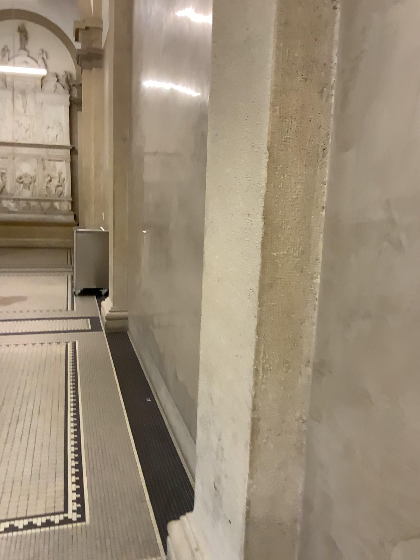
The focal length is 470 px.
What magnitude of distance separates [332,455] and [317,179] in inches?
28.0

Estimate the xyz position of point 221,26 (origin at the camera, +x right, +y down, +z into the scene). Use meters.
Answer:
(0.03, -0.82, 1.51)

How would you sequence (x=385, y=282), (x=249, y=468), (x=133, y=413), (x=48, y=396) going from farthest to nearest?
1. (x=48, y=396)
2. (x=133, y=413)
3. (x=249, y=468)
4. (x=385, y=282)

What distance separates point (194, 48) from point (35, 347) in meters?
3.33

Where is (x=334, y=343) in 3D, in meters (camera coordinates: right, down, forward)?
(0.32, 0.17, 1.19)

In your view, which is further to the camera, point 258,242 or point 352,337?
point 258,242

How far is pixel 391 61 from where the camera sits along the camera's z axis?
962mm

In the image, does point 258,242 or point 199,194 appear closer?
point 258,242

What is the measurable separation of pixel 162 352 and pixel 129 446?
0.75 metres

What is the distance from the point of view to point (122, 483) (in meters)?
2.50

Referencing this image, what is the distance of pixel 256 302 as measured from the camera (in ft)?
4.06

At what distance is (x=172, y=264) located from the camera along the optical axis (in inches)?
117

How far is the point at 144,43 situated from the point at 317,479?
13.0ft

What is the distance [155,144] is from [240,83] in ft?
7.93

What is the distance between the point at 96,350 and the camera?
4.65m

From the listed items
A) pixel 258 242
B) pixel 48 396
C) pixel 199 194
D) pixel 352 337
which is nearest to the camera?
pixel 352 337

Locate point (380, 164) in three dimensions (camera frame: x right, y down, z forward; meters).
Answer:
(0.36, -0.25, 1.00)

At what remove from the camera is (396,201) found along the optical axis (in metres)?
0.96

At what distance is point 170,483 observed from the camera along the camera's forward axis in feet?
8.18

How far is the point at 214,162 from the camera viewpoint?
1.54m

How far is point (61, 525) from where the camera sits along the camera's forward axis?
2164mm

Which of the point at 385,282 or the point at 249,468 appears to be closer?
the point at 385,282

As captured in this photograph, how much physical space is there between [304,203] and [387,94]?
334 millimetres
